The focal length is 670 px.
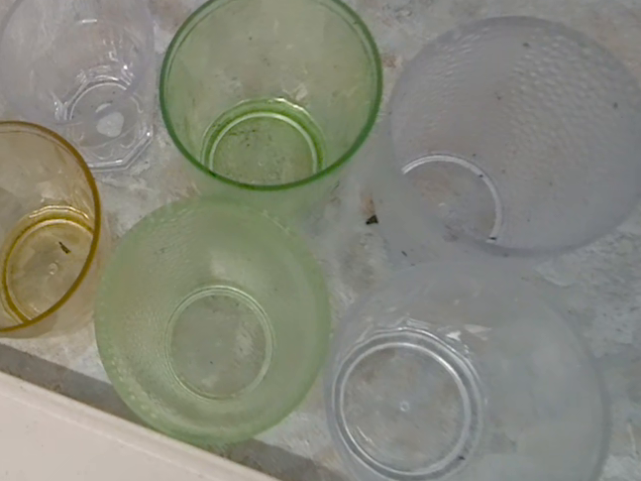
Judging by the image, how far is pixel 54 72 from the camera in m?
0.309

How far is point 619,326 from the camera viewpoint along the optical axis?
1.019 ft

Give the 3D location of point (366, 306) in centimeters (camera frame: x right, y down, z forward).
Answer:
(1.4, 2.5, 29.1)

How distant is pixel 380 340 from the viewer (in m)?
0.295

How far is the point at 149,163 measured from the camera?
30.7cm

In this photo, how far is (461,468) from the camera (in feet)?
0.940

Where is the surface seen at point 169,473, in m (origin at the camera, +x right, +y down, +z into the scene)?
(-0.061, 0.089, 0.271)

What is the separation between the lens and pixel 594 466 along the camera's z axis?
0.711ft

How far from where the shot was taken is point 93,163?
0.987 ft

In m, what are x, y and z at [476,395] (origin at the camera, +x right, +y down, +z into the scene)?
(0.054, 0.056, 0.295)

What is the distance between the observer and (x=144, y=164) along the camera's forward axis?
12.08 inches

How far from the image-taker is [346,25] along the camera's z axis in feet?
0.818
